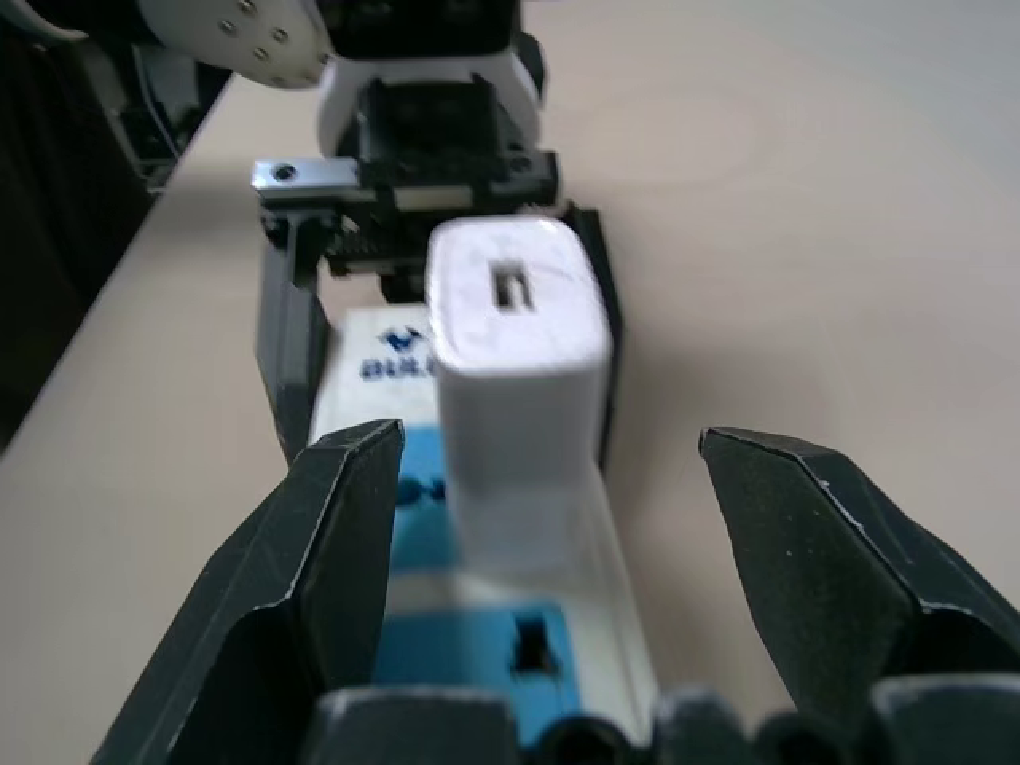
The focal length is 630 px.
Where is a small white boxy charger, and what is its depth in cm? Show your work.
Position in the image: (512, 287)
Edges: (508, 217), (544, 568)
Apparent size = √((544 − 508)² + (568 − 217)²) = 353 px
Real size ≈ 6.1 cm
Depth = focal length × real size ÷ apparent size = 630 × 6.1 ÷ 353 = 10.9 cm
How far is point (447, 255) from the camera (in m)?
0.10
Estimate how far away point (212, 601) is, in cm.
6.0
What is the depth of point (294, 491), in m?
0.07
